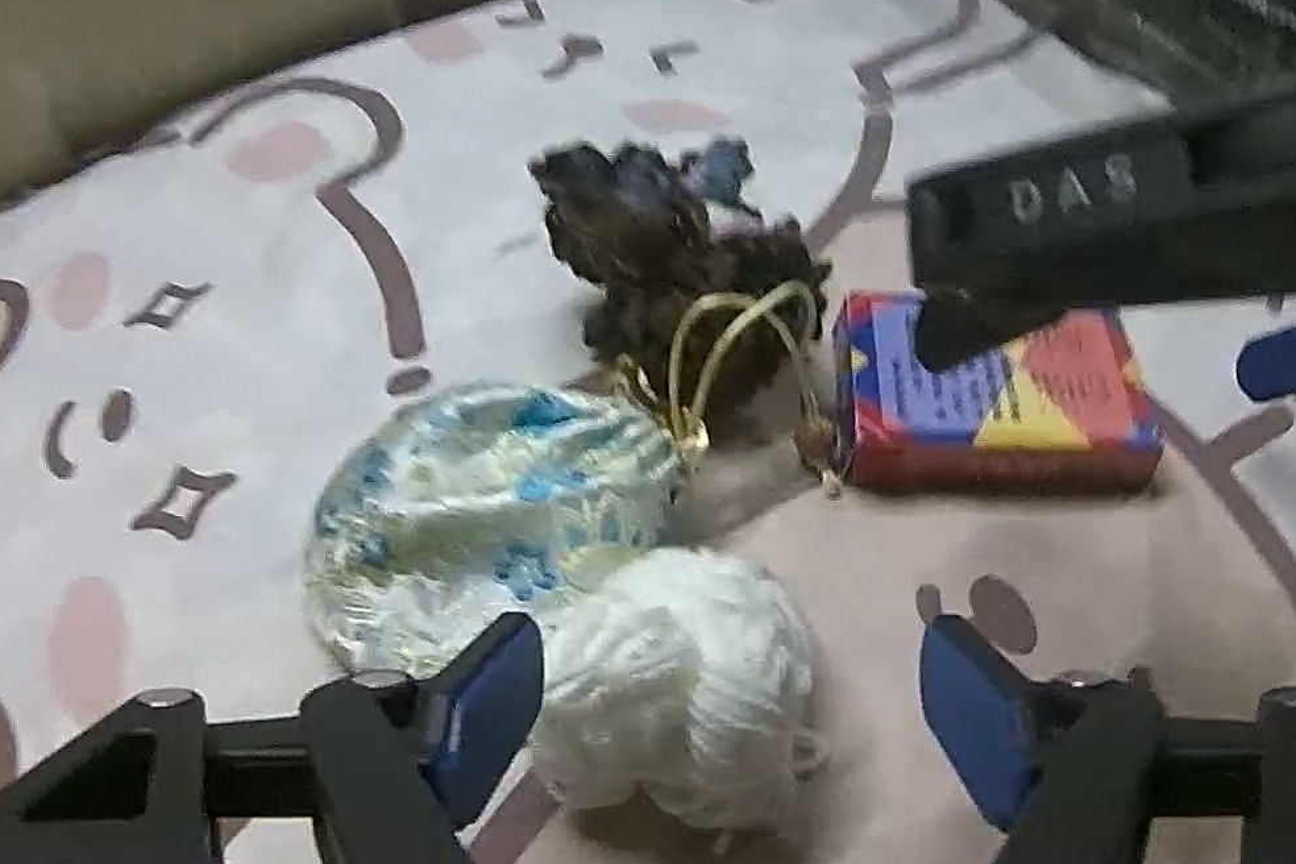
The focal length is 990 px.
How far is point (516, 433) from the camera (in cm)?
24.5
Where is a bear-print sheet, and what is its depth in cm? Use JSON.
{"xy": [21, 489], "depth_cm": 26.8}
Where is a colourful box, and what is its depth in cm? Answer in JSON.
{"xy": [1053, 411], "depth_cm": 26.5}
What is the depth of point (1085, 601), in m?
0.245
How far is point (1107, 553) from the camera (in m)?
0.255
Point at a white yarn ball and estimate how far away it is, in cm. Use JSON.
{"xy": [680, 673], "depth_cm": 18.3}
